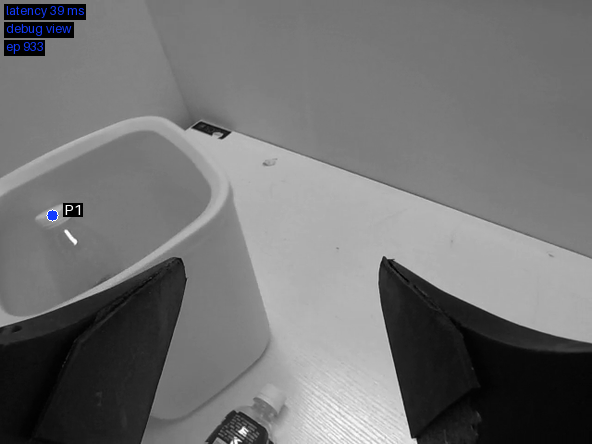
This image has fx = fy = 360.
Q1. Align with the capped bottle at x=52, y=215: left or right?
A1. Left

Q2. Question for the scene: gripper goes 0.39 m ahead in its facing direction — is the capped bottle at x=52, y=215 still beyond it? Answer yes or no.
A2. No

